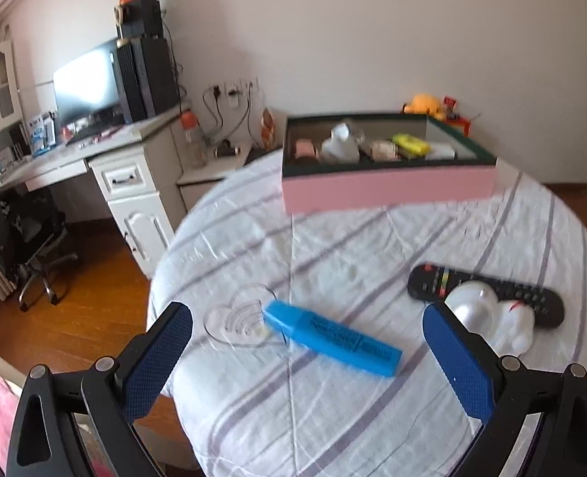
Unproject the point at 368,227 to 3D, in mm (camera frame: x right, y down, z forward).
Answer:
(80, -11, 291)

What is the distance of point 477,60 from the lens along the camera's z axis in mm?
1062

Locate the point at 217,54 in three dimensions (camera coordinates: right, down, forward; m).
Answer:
(-0.390, -0.901, 1.128)

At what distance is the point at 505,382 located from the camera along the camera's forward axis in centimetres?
5.2

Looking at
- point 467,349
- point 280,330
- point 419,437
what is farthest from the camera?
point 280,330

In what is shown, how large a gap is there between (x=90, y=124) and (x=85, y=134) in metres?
0.131

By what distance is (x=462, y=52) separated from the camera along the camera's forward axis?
1.052m

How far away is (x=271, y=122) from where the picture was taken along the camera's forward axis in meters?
1.291

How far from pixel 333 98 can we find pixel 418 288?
51.49 inches

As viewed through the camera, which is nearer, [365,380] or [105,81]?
[365,380]

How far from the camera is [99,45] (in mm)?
897

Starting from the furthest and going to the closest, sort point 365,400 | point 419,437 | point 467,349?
point 365,400, point 419,437, point 467,349

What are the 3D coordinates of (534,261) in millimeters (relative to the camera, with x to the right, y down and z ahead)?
(248, 28, 208)

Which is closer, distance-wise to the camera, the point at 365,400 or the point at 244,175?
the point at 365,400

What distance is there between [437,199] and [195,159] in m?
1.126

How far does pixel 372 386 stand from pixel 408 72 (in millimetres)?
1485

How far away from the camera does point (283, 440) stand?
137 mm

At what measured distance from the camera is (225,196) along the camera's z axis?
1.234 ft

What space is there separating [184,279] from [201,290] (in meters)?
0.026

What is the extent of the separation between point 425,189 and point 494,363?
0.284 meters

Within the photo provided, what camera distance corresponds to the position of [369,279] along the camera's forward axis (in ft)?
0.763

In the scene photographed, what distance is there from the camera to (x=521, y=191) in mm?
309

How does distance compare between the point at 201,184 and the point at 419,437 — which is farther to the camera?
the point at 201,184
